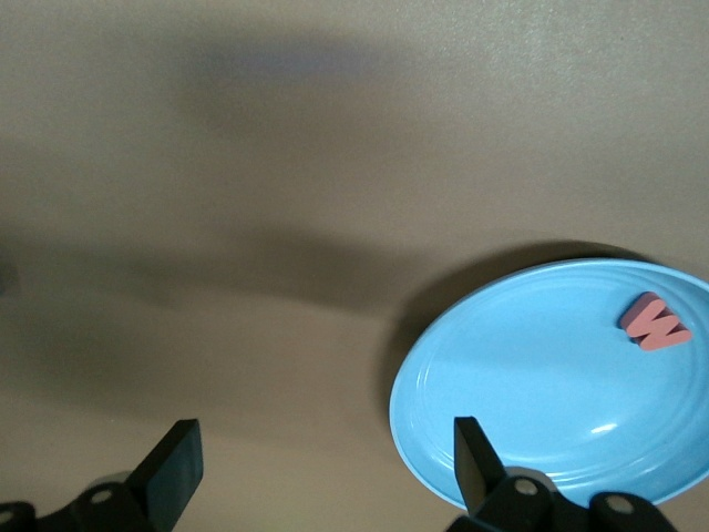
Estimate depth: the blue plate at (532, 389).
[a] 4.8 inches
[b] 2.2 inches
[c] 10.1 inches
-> [c] 10.1 inches
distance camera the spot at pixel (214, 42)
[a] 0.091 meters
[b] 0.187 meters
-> [b] 0.187 meters
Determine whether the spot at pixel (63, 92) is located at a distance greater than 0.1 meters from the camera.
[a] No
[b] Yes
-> [b] Yes
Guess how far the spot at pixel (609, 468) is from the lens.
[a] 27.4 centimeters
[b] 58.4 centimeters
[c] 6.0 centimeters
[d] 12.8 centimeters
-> [a] 27.4 centimeters
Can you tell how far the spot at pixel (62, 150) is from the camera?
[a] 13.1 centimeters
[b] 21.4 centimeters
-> [b] 21.4 centimeters
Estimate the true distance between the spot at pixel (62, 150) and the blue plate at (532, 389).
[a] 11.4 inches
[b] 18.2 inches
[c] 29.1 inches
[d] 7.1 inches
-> [a] 11.4 inches
